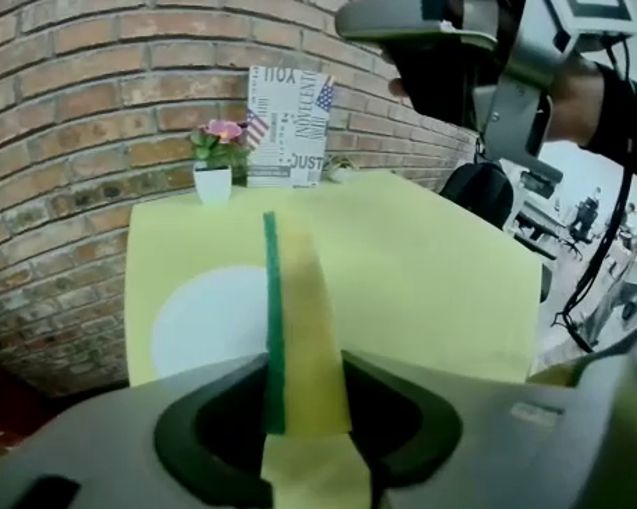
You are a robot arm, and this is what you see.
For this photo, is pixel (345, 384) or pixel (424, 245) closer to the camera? Pixel (345, 384), it seems.
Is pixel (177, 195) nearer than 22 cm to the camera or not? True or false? false
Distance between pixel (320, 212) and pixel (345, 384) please Around 33.7 cm.
